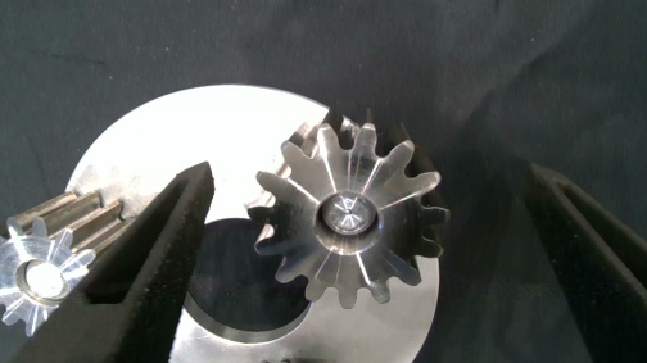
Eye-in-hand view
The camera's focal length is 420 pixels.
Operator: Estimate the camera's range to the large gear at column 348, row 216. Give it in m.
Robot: 0.102
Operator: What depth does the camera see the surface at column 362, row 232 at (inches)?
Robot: 4.0
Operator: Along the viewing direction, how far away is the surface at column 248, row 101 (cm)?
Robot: 13.2
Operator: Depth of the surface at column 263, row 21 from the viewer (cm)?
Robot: 13.2
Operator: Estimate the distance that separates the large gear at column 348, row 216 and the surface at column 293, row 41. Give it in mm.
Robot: 63
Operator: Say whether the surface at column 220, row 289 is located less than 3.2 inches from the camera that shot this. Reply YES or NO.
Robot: NO
